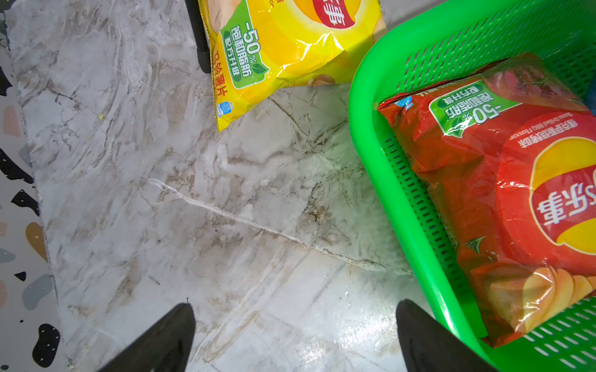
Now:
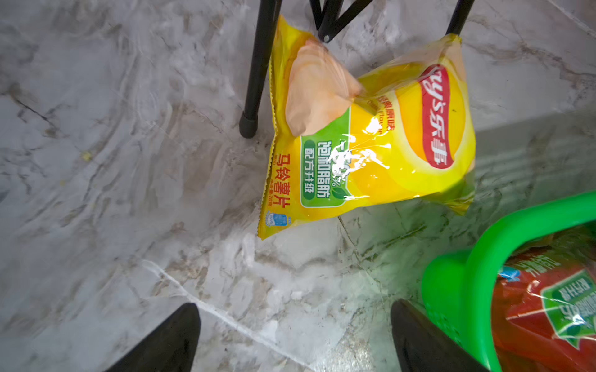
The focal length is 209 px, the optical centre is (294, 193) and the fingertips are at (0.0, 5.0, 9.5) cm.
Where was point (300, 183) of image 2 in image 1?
[229, 70]
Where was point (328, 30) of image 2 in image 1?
out of view
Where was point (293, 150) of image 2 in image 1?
[218, 45]
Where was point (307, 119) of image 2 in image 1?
[220, 15]
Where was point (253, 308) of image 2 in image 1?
[232, 197]
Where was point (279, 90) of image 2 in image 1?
[204, 6]
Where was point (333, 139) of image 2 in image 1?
[240, 23]
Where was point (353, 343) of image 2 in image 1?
[315, 211]
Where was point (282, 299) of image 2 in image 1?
[253, 187]
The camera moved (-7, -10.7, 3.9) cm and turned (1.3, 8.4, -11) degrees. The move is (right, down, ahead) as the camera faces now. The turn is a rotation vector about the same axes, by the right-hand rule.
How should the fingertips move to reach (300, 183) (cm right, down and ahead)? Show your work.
In image 1: (229, 70)
Lens distortion: small
Corrected for the turn = (229, 70) rotated by (-1.3, -8.4, 11) degrees = (221, 57)
Parallax in y = 57 − 183 = -126 px
Pixels from centre = 57 − 193 = -136 px
Depth = (focal length × move down − pixels from centre × move ahead) ÷ parallax = (209 × (-10.7) − (-136) × 3.9) ÷ (-126) = (-2236.3 − (-530.4)) ÷ (-126) = -1705.9 ÷ (-126) = 13.5 cm
Right of the camera = (x − centre x) × depth ÷ focal length = (300 − 294) × 13.5 ÷ 209 = 0.4 cm
Down from the camera = (y − centre y) × depth ÷ focal length = (183 − 193) × 13.5 ÷ 209 = -0.6 cm
From the fingertips = (right, down, depth) − fingertips = (0.4, -0.6, 13.5) − (0.0, 5.0, 9.5) = (0.4, -5.6, 4.0) cm
Would the fingertips close on that exact spot? no
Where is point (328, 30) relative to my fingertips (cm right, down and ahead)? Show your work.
In image 1: out of view, so can't triangulate
Estimated depth ≈ 21.4 cm
Right of the camera ≈ 3.5 cm
Down from the camera ≈ -15.6 cm
From the fingertips = (right, down, depth) − fingertips = (3.5, -15.6, 21.4) − (0.0, 5.0, 9.5) = (3.5, -20.6, 11.9) cm
Would the fingertips close on that exact spot? no
